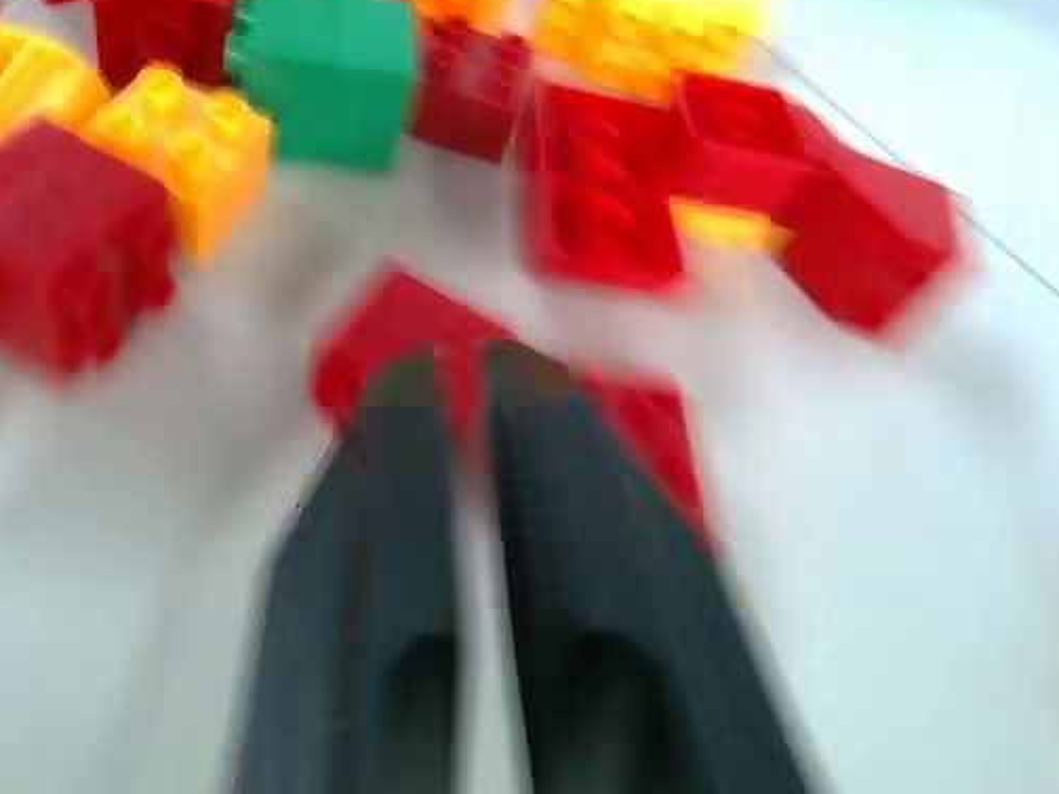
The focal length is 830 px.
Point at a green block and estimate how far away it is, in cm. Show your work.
Location: (323, 57)
Endpoints: (226, 56), (412, 92)
Span in the image = sqrt((412 - 226)^2 + (92 - 56)^2) = 189 px
True span ≈ 4.1 cm
Depth = focal length * true span / span in the image = 830 * 4.1 / 189 = 18.0 cm
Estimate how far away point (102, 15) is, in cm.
18.5
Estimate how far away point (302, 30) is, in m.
0.181
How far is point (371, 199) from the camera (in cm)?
19.7
